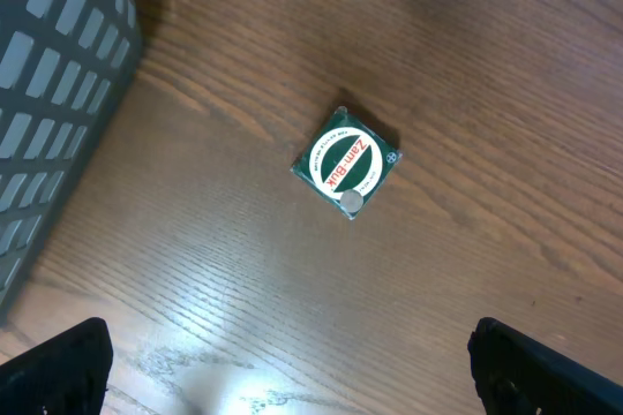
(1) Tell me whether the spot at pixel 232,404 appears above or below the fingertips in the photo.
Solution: Below
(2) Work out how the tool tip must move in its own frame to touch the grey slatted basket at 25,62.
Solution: Left by 122 mm, up by 57 mm and forward by 115 mm
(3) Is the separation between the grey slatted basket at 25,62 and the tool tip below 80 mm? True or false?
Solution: False
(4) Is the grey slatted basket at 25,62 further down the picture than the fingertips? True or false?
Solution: False
